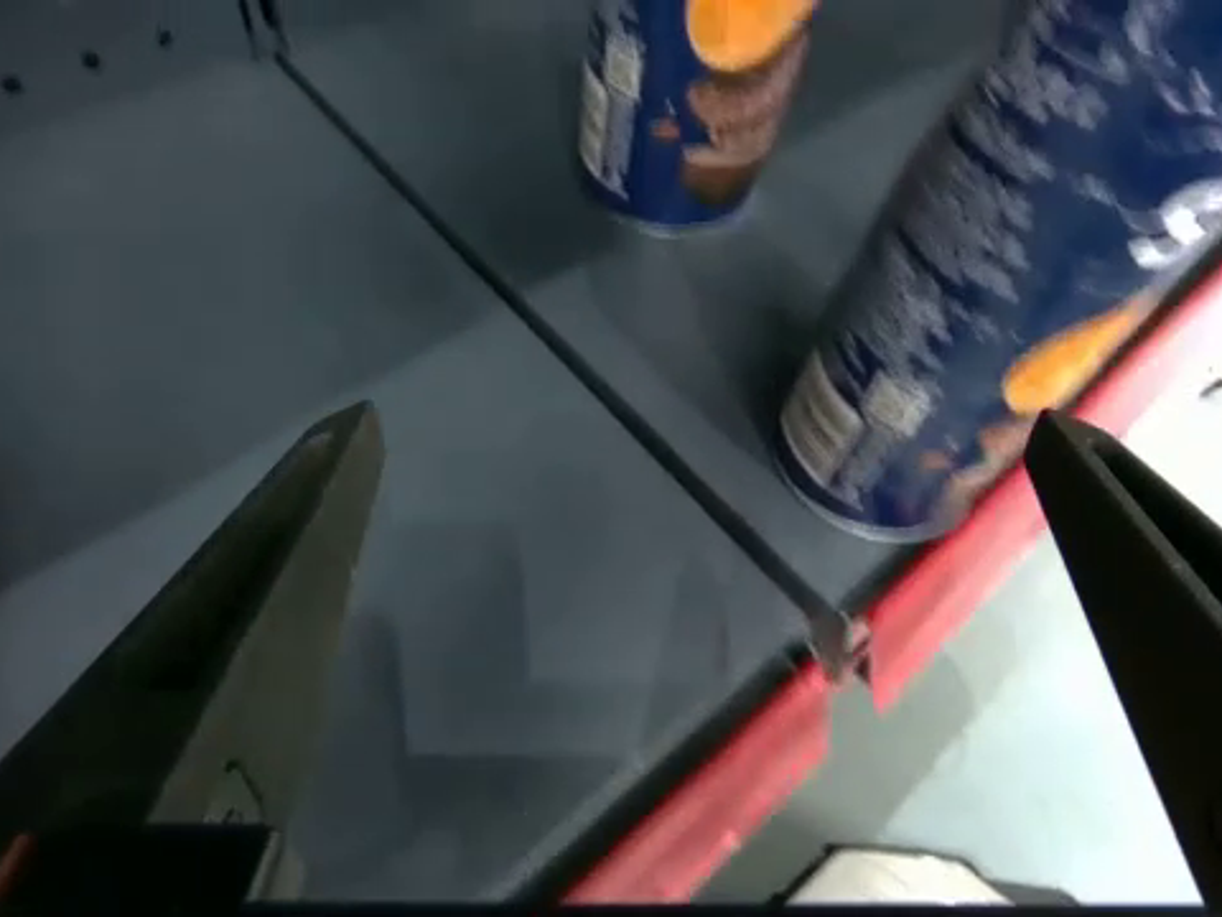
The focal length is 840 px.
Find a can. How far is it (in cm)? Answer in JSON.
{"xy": [691, 64], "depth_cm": 24.2}
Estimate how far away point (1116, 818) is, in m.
1.160
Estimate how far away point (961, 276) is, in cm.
16.9
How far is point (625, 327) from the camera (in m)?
0.270
